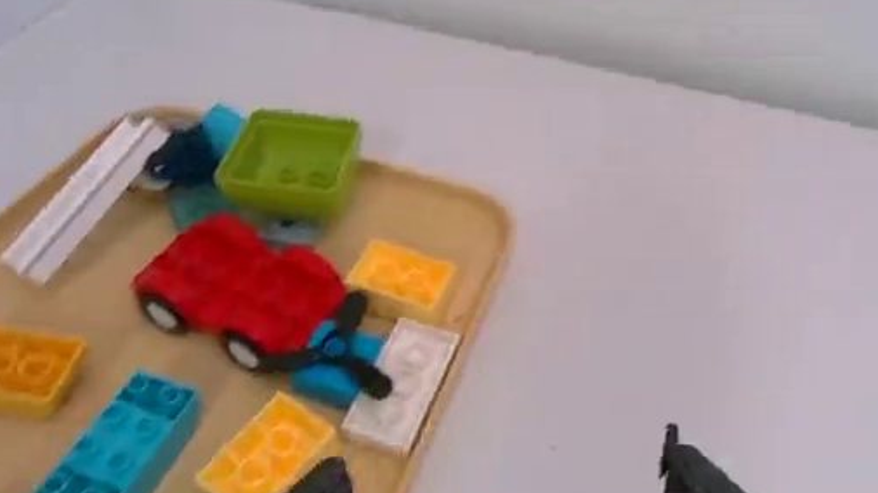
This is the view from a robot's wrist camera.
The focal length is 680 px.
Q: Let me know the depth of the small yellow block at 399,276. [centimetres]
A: 34.3 cm
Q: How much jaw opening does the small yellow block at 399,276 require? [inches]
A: 1.9 in
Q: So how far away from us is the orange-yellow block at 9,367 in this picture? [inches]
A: 11.6 in
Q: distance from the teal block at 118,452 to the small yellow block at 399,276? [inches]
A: 5.6 in
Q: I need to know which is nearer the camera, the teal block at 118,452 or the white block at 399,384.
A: the teal block
